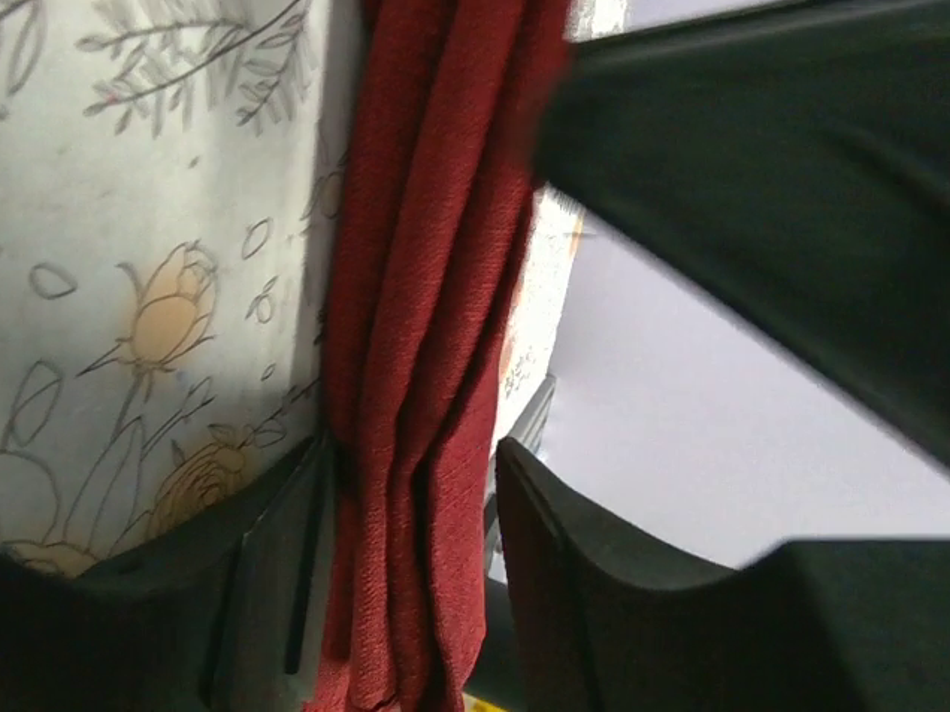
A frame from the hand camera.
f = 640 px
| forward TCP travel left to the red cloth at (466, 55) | 3.0 centimetres. |
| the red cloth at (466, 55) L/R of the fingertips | Right. |
